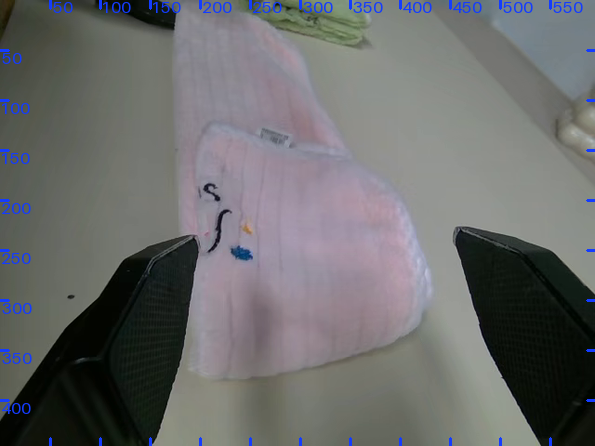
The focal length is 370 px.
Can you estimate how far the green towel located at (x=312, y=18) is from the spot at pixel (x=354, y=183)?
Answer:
282 mm
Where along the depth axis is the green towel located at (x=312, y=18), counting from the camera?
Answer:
419 mm
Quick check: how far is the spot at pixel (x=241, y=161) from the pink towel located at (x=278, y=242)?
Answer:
57 mm
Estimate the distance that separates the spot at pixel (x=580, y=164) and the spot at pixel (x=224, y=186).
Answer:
501 mm
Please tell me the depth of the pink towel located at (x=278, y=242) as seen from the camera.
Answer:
200 mm
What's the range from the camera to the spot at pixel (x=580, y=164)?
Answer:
480 mm
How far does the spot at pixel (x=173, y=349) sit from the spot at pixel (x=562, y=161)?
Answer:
545 mm
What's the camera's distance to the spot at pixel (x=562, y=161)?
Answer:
466 mm
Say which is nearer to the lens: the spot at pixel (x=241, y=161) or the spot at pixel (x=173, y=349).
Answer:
the spot at pixel (x=173, y=349)
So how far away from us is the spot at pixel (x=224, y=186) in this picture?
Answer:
208 mm
